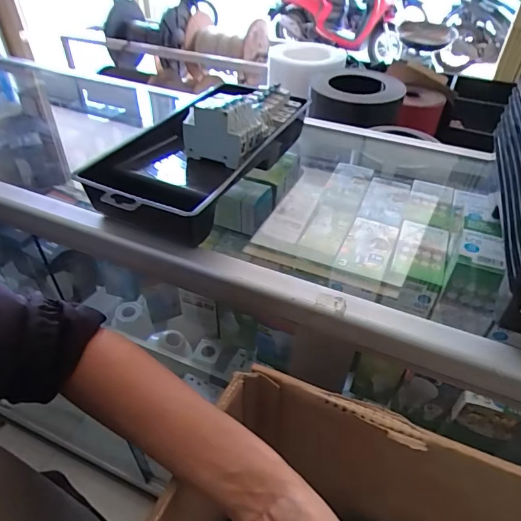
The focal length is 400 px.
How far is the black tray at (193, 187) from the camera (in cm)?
52.0
